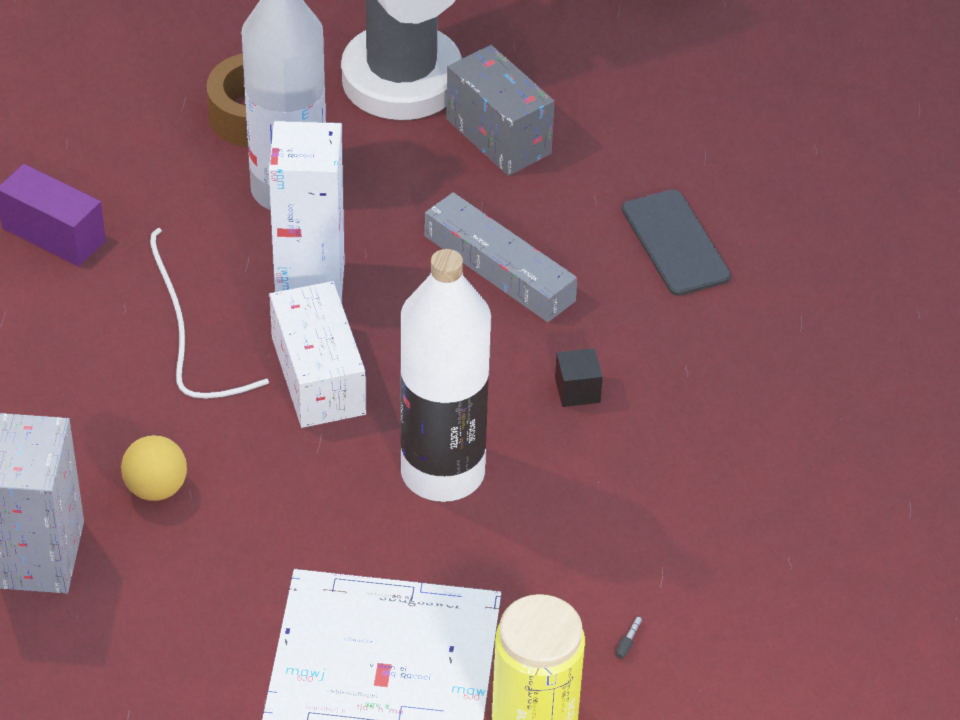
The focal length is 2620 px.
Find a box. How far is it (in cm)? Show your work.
Position in the image: (307, 204)
Opposite edges: (271, 211), (342, 210)
Size in the image = sqrt((342 - 271)^2 + (211 - 210)^2) = 71 px
True size ≈ 7.5 cm
Depth = focal length * true size / size in the image = 2620 * 7.5 / 71 = 276.8 cm
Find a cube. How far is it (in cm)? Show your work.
Position in the image: (578, 377)
Opposite edges: (575, 350), (581, 404)
Size in the image = sqrt((581 - 575)^2 + (404 - 350)^2) = 54 px
True size ≈ 5.9 cm
Depth = focal length * true size / size in the image = 2620 * 5.9 / 54 = 286.3 cm
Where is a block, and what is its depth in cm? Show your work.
Position in the image: (51, 215)
Opposite edges: (36, 245), (66, 185)
Size in the image = sqrt((66 - 36)^2 + (245 - 185)^2) = 67 px
True size ≈ 7.8 cm
Depth = focal length * true size / size in the image = 2620 * 7.8 / 67 = 305.0 cm
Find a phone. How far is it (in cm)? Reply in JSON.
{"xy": [676, 242], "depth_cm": 295.2}
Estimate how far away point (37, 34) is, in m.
3.18
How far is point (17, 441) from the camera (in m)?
2.53
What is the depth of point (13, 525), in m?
2.54
